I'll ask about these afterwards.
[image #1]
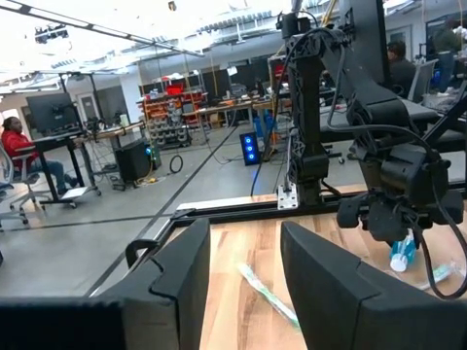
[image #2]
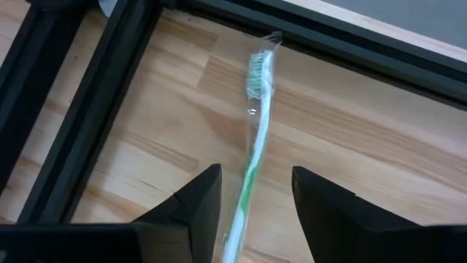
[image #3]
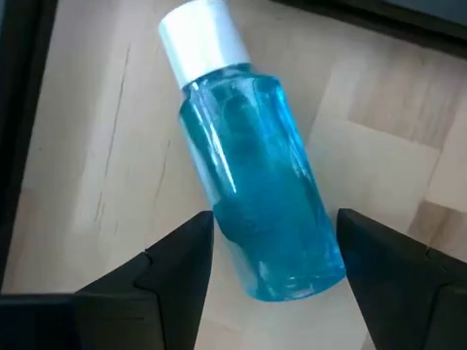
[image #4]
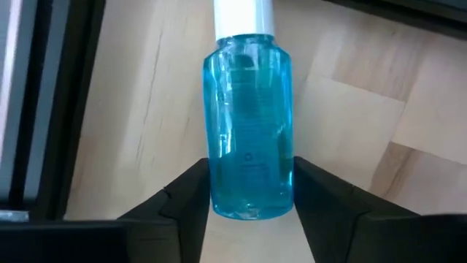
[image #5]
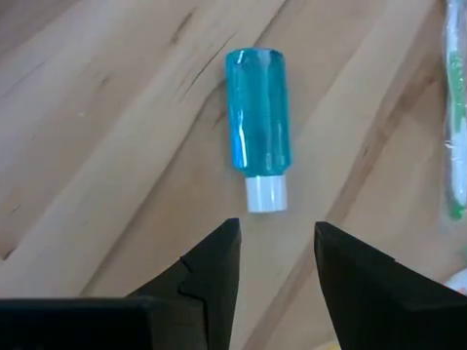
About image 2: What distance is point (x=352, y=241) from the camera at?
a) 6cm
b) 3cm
a
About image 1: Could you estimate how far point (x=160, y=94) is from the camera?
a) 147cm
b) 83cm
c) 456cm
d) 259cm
c
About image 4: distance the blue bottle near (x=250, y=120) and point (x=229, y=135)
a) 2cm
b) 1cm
b
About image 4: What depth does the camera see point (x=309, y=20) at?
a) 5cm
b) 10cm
b
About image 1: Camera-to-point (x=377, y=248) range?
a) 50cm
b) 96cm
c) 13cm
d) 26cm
a
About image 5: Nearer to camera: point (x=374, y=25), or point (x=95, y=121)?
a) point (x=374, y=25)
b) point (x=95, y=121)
b
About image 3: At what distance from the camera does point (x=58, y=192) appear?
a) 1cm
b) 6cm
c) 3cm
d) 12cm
d
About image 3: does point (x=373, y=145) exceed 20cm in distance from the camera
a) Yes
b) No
b
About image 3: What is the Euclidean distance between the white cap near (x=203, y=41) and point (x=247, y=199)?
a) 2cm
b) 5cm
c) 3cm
b
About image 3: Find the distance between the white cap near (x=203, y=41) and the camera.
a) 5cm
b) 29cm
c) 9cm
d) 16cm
c
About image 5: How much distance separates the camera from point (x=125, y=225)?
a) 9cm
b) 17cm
b
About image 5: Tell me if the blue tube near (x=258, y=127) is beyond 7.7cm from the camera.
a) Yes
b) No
a
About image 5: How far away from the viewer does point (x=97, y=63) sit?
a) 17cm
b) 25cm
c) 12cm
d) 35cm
a
